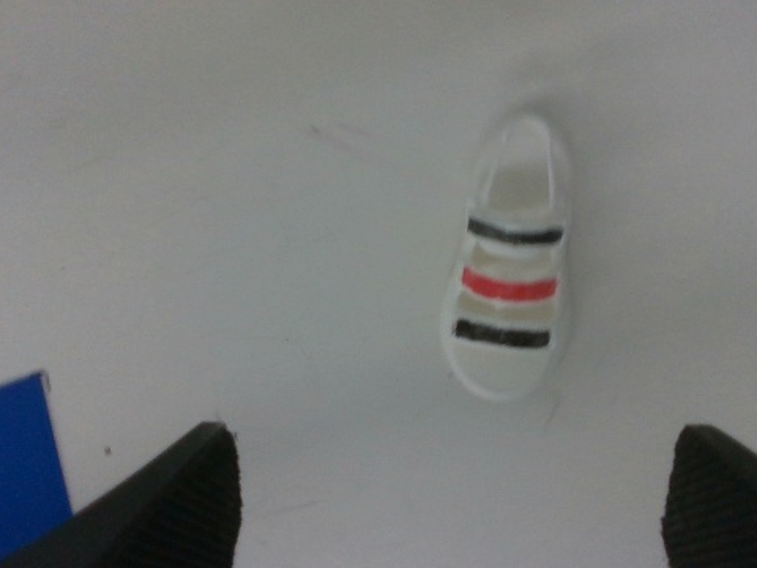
The forward offset of the shoe at <510, 283> from the gripper's fingertips along the tool axis is 0.178 m.
For alignment with the shoe at <510, 283>, the direction of travel is right.
